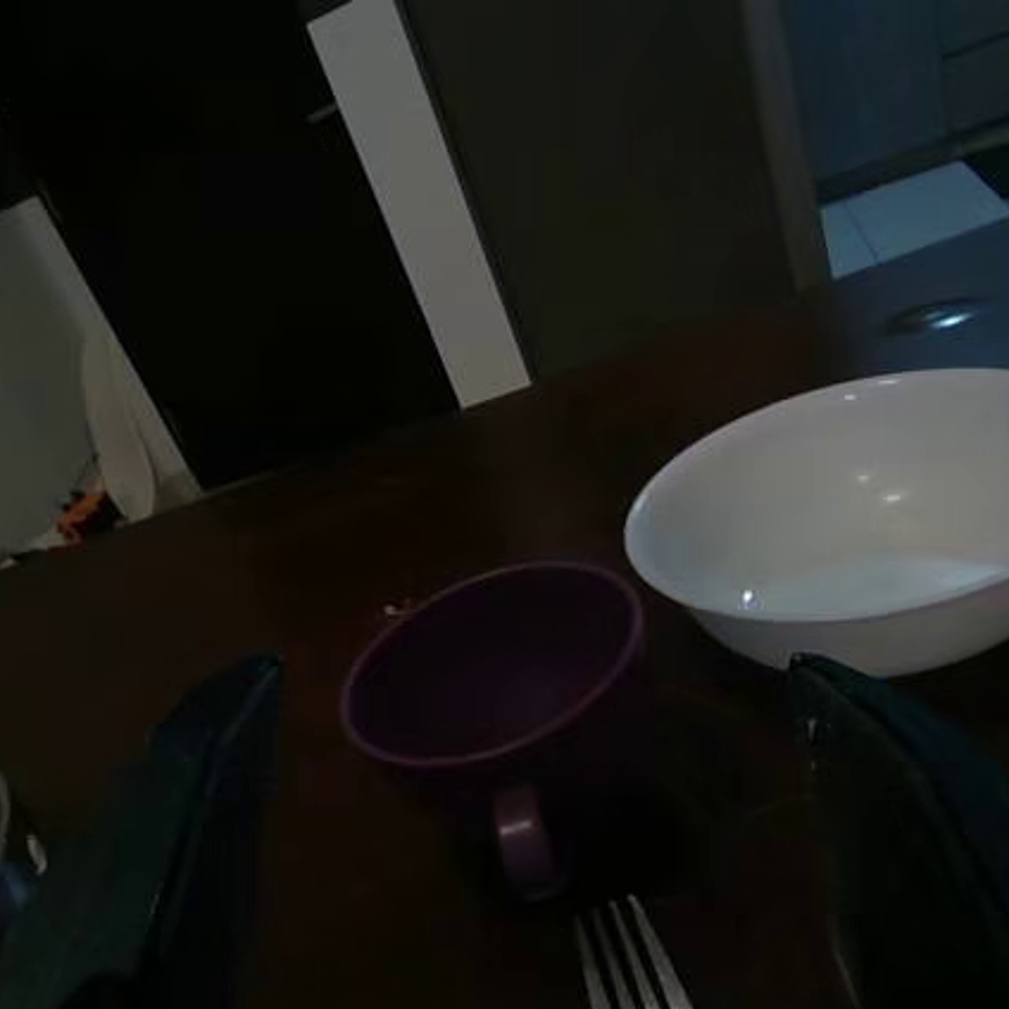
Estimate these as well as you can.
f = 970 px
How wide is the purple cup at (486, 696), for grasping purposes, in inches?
3.4
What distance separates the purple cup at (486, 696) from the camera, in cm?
33.8
